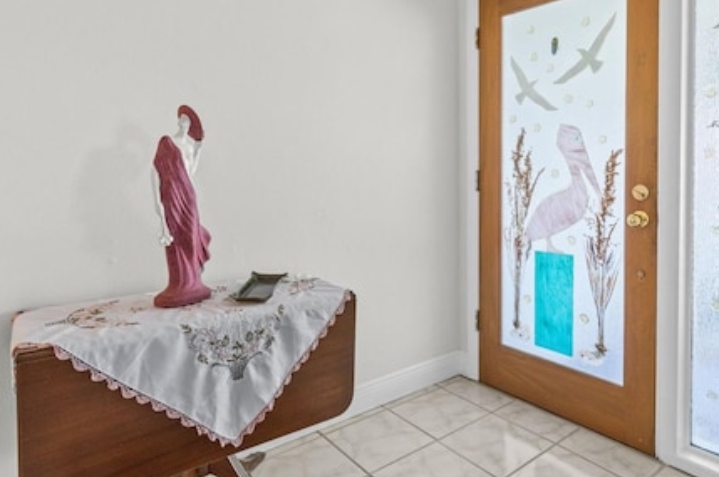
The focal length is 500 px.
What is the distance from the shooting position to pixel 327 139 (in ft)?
7.37

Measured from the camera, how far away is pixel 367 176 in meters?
2.39

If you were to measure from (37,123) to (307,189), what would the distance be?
984mm

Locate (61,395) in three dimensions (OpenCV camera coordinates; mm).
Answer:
(-733, 384, 1354)

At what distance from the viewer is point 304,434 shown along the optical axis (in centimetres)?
232

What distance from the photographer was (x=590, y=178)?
2110 millimetres

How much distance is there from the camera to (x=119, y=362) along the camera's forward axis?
4.66 feet

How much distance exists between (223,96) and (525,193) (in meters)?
1.46

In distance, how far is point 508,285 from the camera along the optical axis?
8.35 ft

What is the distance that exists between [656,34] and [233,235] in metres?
1.84

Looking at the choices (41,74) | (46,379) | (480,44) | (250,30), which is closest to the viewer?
(46,379)

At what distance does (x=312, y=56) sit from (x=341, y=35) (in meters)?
0.19

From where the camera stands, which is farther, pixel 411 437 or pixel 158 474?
pixel 411 437

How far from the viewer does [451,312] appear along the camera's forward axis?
111 inches

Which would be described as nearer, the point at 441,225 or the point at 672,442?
the point at 672,442

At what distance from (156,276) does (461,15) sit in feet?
6.51

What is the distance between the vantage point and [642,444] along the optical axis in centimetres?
200

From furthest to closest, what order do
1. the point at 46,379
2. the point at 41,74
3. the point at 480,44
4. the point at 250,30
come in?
the point at 480,44
the point at 250,30
the point at 41,74
the point at 46,379

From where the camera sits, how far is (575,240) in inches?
86.7

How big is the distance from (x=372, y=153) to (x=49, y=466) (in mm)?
1645

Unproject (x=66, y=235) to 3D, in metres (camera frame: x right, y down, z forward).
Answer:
(-0.96, -0.02, 1.74)

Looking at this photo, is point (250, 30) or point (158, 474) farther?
point (250, 30)

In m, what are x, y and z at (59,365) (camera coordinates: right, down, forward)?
(-0.74, 0.31, 1.35)
